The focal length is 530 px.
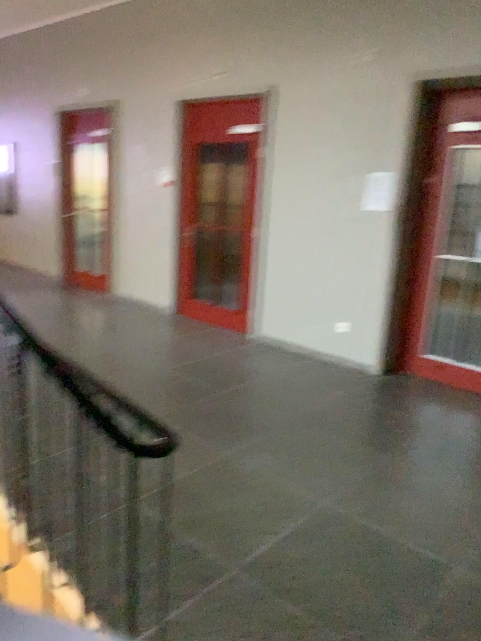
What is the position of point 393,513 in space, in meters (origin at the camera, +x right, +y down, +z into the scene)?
(0.75, 0.97, 2.59)

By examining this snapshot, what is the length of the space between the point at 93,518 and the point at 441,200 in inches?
139

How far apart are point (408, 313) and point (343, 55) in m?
2.29

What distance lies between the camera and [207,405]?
12.1ft

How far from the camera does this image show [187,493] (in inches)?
104

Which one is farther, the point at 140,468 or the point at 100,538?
the point at 140,468

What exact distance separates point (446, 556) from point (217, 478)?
1.14 metres

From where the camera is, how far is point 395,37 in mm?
4246

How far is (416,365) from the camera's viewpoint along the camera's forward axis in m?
4.61

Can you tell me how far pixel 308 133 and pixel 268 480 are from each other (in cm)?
332

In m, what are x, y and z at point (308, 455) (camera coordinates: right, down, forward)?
(0.40, 0.83, 3.10)

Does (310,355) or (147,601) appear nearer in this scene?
(147,601)

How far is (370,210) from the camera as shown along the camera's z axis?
15.0 ft

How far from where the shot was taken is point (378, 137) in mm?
4445

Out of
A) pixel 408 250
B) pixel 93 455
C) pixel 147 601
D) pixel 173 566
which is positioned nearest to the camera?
pixel 147 601

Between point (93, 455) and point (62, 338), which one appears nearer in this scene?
point (93, 455)

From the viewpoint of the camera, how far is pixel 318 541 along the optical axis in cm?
235

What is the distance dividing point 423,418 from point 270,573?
1.98m

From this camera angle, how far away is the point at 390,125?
4367 millimetres

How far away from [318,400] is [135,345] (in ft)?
6.13

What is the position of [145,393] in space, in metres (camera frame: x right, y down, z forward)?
(-0.68, 0.57, 3.81)

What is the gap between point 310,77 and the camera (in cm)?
477

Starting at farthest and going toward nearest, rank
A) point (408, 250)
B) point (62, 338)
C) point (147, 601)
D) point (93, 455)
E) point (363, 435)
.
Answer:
point (62, 338), point (408, 250), point (363, 435), point (93, 455), point (147, 601)
